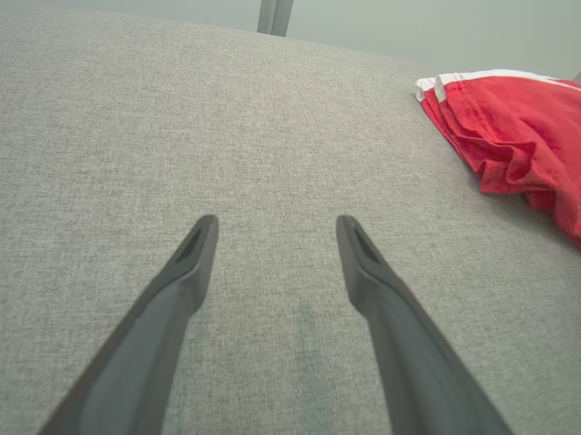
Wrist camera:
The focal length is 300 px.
For this photo, is the spot at pixel (69, 96) or the spot at pixel (396, 69) closer to the camera?
the spot at pixel (69, 96)

Please give distance of the spot at pixel (478, 112) from the spot at pixel (178, 226). No need to be exact.
251 mm

At what distance from the camera does the spot at pixel (198, 420) appear? No need to be exact.
107 mm

closest to cam between the spot at pixel (580, 242) and the spot at pixel (178, 226)?
the spot at pixel (178, 226)

Which one is closer up, the spot at pixel (556, 287) or the spot at pixel (478, 112)?
the spot at pixel (556, 287)

I need the actual distance from the spot at pixel (556, 287) to the spot at pixel (69, 96), not the on-screen one. No need to be exact.
336 mm

